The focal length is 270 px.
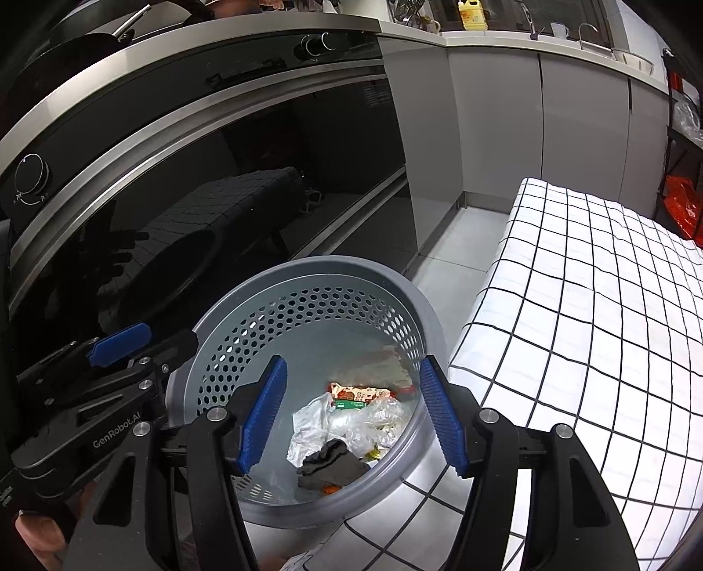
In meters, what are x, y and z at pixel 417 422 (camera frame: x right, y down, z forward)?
(0.039, 0.075, 0.150)

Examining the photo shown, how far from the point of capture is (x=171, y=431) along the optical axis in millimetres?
66

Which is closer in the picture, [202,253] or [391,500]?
[391,500]

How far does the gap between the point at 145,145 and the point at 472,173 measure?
44.97 inches

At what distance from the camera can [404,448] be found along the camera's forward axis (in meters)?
0.14

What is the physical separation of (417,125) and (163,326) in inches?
29.75

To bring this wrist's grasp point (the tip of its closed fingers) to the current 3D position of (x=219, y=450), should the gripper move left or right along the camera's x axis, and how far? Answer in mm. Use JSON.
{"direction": "left", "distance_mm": 38}

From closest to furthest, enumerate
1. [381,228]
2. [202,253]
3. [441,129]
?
[202,253]
[381,228]
[441,129]

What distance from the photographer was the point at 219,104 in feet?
0.82

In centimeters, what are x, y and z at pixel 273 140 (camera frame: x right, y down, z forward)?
(-11.8, -23.3, 33.4)

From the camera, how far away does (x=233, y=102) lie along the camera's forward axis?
26.2 centimetres

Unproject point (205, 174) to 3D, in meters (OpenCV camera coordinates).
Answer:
(-0.187, -0.158, 0.279)

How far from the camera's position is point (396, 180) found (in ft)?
2.04

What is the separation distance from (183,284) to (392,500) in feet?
1.10

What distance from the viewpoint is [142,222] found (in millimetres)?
234

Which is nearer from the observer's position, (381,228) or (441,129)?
(381,228)

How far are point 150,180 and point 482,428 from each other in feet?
1.18

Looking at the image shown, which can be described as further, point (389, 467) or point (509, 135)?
point (509, 135)

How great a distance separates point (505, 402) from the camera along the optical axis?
16.2 centimetres

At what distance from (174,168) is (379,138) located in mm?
435

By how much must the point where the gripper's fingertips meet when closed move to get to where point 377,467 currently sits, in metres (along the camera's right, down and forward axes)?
(0.013, 0.062, 0.006)

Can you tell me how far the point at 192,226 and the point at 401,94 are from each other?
1.904 feet

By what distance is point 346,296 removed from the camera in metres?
0.31

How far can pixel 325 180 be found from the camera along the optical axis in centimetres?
44.5

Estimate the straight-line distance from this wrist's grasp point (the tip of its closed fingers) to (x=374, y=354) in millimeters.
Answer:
233

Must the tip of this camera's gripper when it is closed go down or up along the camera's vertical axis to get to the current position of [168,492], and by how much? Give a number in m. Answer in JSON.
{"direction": "down", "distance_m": 0.021}

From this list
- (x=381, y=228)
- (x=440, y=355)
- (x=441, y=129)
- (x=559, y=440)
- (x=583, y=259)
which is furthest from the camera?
(x=441, y=129)
